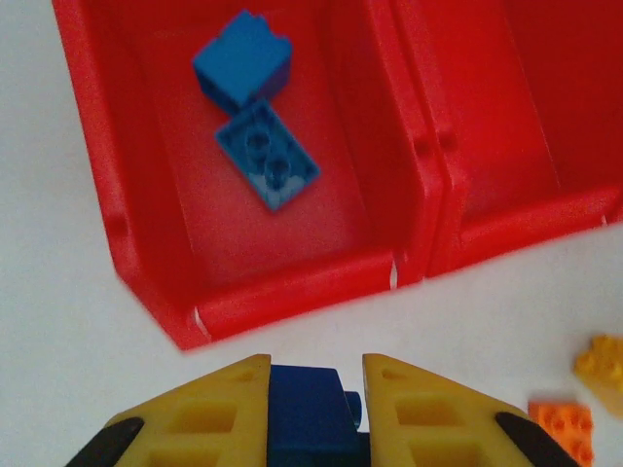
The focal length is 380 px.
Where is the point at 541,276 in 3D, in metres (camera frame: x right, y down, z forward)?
(0.137, 0.026, 0.227)

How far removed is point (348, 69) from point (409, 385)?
0.156 meters

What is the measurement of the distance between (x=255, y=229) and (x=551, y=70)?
0.192 metres

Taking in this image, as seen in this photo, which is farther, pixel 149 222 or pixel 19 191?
pixel 19 191

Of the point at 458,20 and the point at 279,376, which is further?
the point at 458,20

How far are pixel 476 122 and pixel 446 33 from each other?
0.057m

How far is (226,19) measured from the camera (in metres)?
0.216

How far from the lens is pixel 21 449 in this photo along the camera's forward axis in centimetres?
19.1

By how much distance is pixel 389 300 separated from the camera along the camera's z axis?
0.217 meters

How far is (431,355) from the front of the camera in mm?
216

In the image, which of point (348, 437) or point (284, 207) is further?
point (284, 207)

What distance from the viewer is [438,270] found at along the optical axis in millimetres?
187

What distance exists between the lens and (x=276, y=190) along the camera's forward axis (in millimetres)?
194

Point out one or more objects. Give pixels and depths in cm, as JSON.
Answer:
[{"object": "blue brick", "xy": [308, 413], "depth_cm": 7.2}, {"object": "tabletop", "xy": [58, 320], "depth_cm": 19.7}, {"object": "red tray", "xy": [292, 294], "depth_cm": 17.3}]

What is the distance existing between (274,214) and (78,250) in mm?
106

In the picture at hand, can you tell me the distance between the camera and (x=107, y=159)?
12.8cm

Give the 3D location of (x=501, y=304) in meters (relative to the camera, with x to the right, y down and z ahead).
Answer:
(0.111, 0.042, 0.223)

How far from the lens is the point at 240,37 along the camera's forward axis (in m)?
0.184
